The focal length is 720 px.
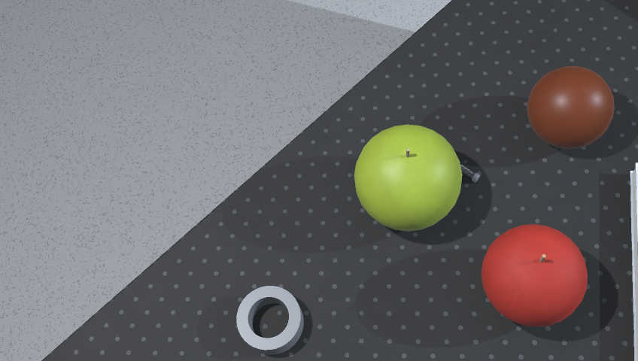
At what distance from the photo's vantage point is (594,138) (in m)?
0.570

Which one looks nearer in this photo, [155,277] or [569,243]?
[569,243]

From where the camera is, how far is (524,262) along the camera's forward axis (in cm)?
50.1

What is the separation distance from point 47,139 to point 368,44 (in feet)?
2.239

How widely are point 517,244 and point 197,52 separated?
1.128 m

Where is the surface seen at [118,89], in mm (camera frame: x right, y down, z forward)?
(-417, -189, 1501)

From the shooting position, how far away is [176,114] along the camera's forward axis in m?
1.460

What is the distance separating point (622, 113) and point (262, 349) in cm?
36.0

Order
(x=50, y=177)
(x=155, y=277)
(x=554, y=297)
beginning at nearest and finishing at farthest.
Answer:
(x=554, y=297) < (x=155, y=277) < (x=50, y=177)

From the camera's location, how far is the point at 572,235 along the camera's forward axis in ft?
1.886

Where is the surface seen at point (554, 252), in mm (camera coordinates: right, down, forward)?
(164, 50, 502)

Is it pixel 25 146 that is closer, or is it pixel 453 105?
pixel 453 105

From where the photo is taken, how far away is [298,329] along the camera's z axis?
55.1 cm

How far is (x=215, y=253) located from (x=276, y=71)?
0.922m

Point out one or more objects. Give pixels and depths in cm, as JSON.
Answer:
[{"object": "ball", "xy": [570, 107], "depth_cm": 55.3}]

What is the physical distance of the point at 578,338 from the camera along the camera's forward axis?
1.778 feet

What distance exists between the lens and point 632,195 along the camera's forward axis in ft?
1.911

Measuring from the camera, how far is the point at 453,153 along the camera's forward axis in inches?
21.69
